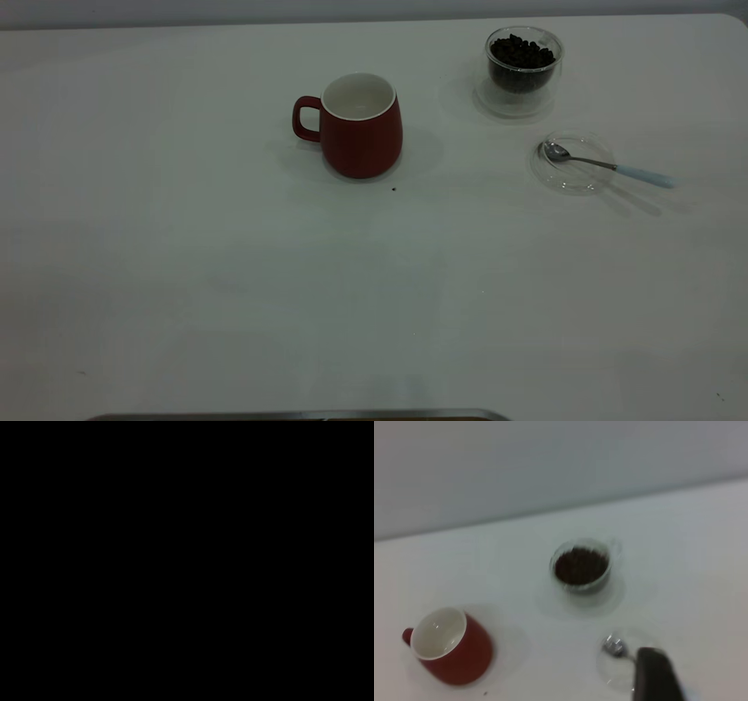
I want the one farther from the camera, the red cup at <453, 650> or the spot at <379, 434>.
the spot at <379, 434>
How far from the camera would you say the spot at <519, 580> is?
26.3 inches
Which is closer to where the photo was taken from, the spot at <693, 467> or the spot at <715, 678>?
the spot at <715, 678>
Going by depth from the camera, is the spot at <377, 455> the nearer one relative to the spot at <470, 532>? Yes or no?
yes
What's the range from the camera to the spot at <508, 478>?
27.3 inches
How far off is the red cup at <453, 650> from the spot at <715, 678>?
12.3 inches
